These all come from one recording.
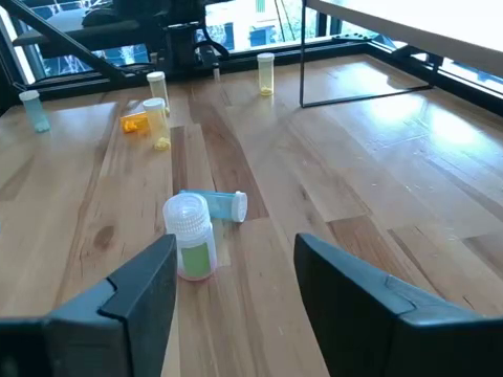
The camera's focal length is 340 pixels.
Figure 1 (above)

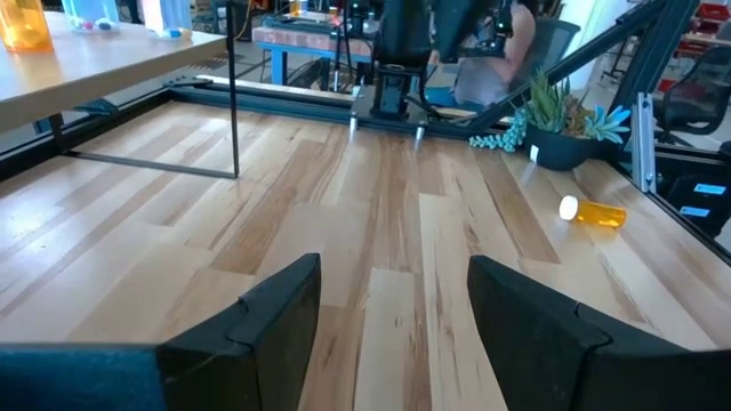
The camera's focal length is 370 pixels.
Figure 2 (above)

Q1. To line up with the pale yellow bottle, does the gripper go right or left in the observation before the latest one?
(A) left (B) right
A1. A

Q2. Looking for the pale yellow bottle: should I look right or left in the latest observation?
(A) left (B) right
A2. B

